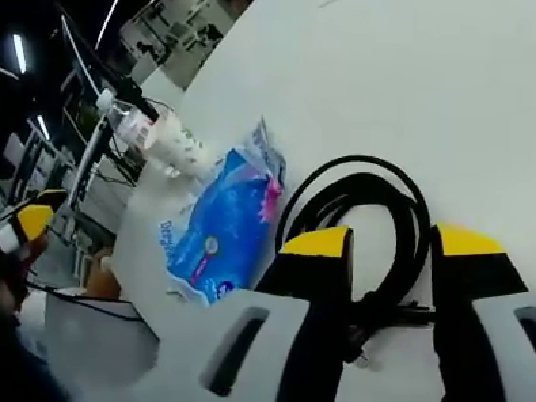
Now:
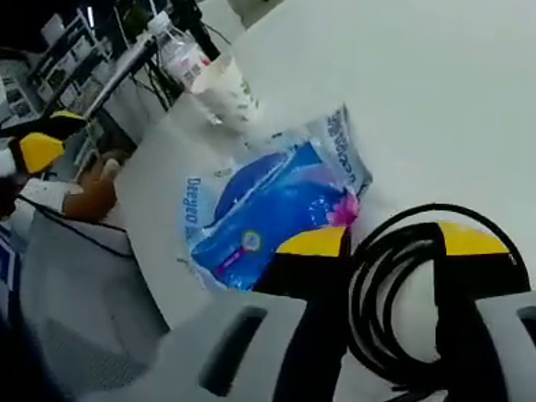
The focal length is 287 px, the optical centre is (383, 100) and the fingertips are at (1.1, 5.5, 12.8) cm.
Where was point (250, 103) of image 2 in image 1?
[194, 145]
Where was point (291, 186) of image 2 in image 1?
[229, 189]
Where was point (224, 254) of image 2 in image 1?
[194, 263]
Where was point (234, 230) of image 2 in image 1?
[195, 239]
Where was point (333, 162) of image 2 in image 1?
[257, 160]
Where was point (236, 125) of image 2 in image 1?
[189, 169]
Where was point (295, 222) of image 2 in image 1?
[242, 218]
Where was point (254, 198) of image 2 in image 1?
[205, 209]
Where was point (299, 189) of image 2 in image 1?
[237, 190]
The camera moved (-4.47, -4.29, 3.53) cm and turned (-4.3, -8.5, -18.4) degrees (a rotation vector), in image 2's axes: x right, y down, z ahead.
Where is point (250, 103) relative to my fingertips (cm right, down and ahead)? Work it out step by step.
Match in image 1: (194, 145)
Lens distortion: too large to triangulate
Estimated depth ≈ 31.2 cm
Right of the camera ≈ -15.6 cm
Down from the camera ≈ 0.4 cm
From the fingertips = (right, down, depth) − fingertips = (-15.6, 0.4, 31.2) − (1.1, 5.5, 12.8) = (-16.7, -5.1, 18.4) cm
Between the fingers? no
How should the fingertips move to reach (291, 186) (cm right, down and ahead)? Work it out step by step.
Match in image 1: (229, 189)
Lens distortion: large, but it mostly cancels out here
Without the rotation = (229, 189) rotated by (4.3, 8.5, 18.4) degrees = (266, 119)
Disparity in y = 119 − 186 = -67 px
Pixels from centre = 119 − 100 = 19 px
Depth = (focal length × move down − pixels from centre × move ahead) ÷ disparity = (287 × (-4.29) − 19 × 3.53) ÷ (-67) = (-1231.23 − 67.07) ÷ (-67) = -1298.3 ÷ (-67) = 19.4 cm
Right of the camera ≈ -6.7 cm
Down from the camera ≈ 6.3 cm
From the fingertips = (right, down, depth) − fingertips = (-6.7, 6.3, 19.4) − (1.1, 5.5, 12.8) = (-7.8, 0.8, 6.6) cm
Between the fingers? no
